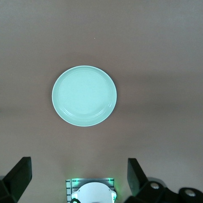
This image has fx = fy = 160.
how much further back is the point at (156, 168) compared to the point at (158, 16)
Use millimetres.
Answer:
213
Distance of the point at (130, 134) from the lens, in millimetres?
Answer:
597
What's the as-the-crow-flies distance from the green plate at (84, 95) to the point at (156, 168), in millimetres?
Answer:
428
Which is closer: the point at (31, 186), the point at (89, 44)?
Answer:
point at (89, 44)
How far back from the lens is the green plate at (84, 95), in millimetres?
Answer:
519
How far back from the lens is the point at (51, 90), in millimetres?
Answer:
506
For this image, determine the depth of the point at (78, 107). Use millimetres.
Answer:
532
